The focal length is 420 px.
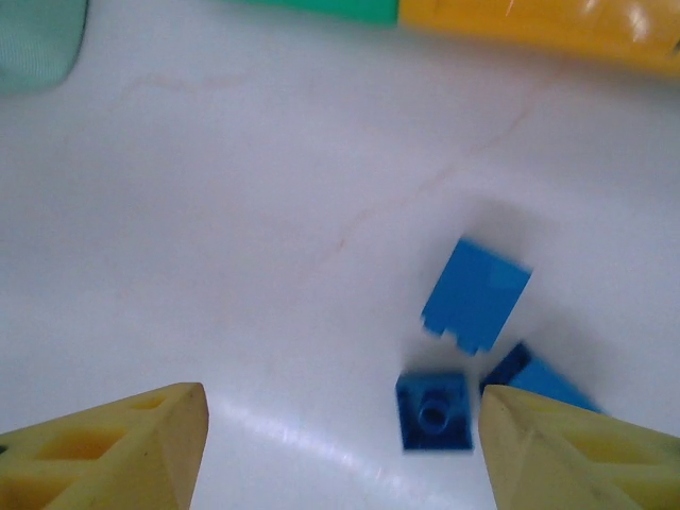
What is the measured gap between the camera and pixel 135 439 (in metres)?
0.067

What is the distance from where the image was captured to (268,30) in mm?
227

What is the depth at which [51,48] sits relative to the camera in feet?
0.794

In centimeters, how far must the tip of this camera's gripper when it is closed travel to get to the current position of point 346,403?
13.5

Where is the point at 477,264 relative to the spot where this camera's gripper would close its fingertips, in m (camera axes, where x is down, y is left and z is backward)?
(-0.030, -0.056, -0.079)

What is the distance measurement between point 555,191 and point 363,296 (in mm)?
104

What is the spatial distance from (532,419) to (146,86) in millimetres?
263

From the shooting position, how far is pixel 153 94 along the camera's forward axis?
0.808 ft

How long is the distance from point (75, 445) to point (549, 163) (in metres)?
0.203

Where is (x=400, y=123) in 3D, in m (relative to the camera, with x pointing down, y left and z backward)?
(-0.066, -0.031, -0.210)

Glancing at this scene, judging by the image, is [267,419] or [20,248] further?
[20,248]

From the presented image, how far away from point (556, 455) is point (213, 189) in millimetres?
214

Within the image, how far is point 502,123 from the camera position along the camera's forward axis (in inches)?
7.79

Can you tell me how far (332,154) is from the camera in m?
0.219

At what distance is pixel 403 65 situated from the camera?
0.209 meters

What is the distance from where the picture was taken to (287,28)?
224mm

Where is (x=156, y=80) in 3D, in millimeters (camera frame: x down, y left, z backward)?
(-104, 107, -245)

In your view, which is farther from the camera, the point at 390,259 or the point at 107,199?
the point at 107,199

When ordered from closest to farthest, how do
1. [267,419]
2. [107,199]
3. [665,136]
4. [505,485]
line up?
[505,485]
[665,136]
[267,419]
[107,199]

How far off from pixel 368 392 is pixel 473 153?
0.132 metres

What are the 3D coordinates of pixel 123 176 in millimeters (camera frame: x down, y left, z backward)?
(-48, 131, -253)

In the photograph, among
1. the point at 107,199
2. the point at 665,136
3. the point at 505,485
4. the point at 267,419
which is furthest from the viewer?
the point at 107,199

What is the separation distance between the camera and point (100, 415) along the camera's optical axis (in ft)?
0.244

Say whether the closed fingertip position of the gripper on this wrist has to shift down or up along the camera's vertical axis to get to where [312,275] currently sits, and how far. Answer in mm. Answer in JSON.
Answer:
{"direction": "up", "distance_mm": 23}

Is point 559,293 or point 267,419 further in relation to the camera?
point 267,419

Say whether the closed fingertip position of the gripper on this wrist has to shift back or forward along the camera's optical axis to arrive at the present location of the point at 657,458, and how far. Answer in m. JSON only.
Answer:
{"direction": "back", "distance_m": 0.031}

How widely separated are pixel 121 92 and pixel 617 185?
274 millimetres
